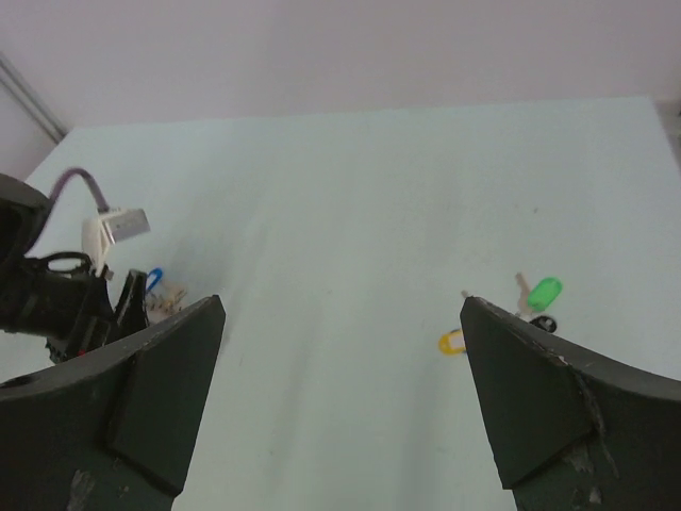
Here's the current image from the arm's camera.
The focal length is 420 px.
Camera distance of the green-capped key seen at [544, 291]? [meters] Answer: 0.446
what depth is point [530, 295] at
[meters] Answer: 0.448
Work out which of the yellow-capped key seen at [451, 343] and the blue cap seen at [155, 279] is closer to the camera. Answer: yellow-capped key
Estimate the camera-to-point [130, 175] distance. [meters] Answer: 0.743
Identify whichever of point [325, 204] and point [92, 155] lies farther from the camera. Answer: point [92, 155]
